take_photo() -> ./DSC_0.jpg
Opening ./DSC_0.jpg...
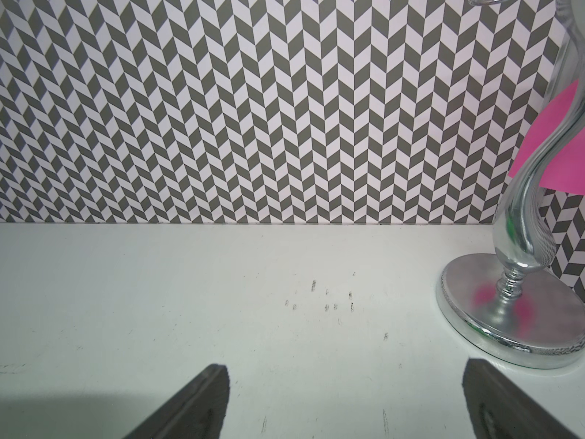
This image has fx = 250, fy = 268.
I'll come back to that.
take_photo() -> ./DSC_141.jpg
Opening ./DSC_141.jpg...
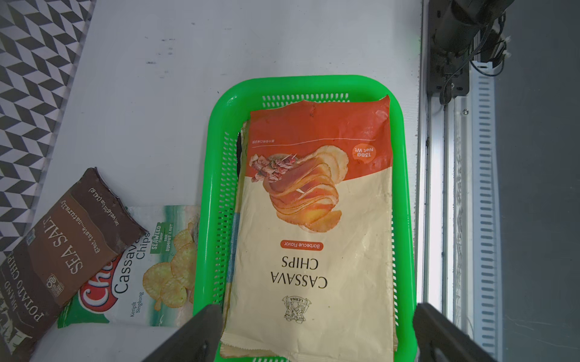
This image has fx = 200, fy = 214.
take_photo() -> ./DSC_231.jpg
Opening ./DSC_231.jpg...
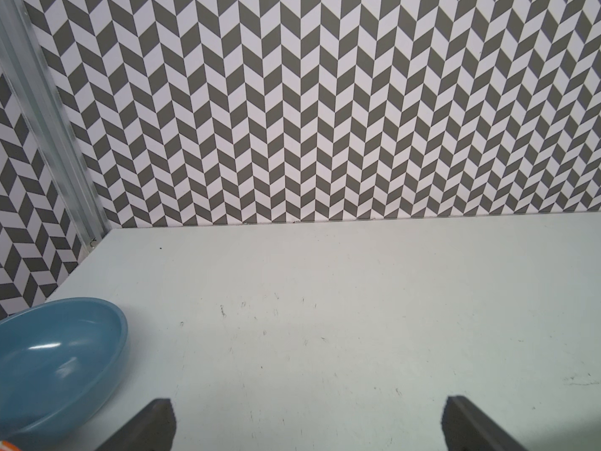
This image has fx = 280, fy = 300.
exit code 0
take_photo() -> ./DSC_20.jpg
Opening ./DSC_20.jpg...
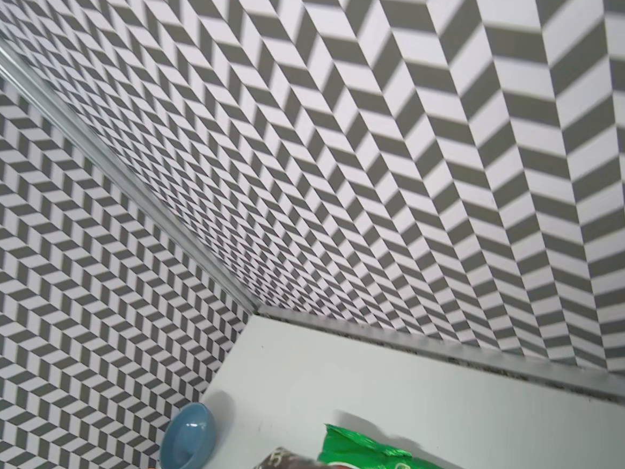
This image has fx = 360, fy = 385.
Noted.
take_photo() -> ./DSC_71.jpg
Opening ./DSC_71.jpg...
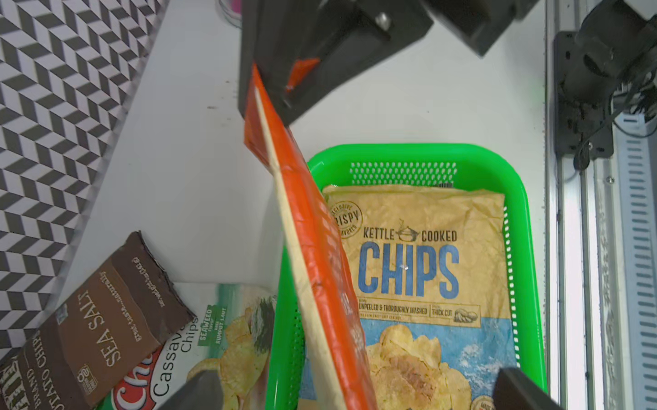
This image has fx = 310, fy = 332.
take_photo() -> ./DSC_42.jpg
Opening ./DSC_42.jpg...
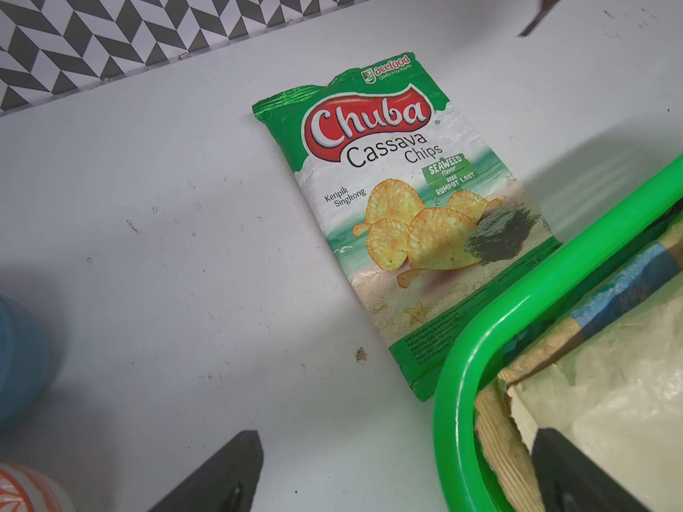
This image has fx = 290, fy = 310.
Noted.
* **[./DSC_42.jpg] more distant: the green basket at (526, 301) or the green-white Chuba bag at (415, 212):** The green-white Chuba bag.
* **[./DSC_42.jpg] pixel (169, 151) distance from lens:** 33.0 cm.
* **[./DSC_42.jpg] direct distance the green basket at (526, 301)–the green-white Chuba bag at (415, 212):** 14.0 cm.
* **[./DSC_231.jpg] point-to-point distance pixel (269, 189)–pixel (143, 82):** 21.8 cm.
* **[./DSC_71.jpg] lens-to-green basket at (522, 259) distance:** 31.1 cm.
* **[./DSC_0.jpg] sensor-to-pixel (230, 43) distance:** 38.6 cm.
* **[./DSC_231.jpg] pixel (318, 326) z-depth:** 28.8 cm.
